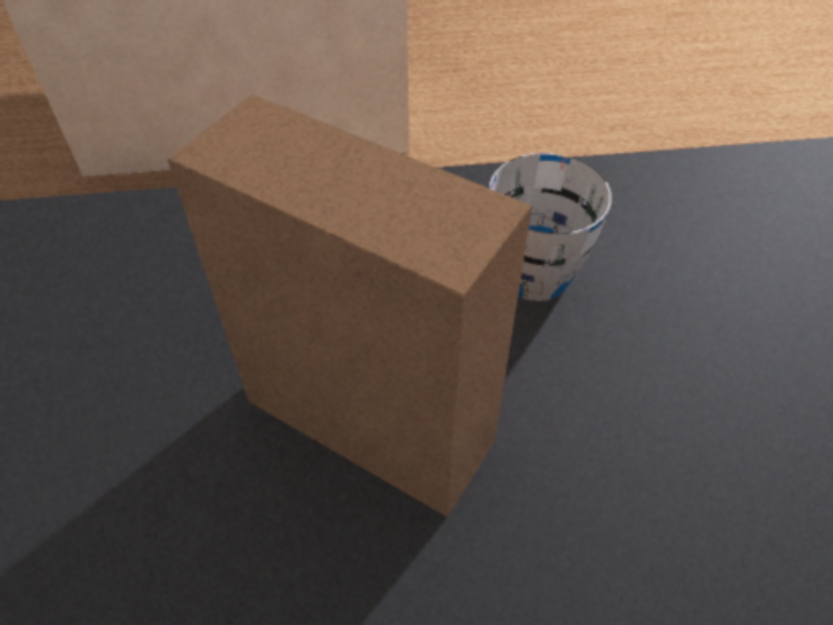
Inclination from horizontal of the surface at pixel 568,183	83 deg
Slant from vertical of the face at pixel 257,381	0 deg
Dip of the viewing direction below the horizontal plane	51 deg
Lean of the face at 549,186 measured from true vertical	8 deg
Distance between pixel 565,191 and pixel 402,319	32.7 cm
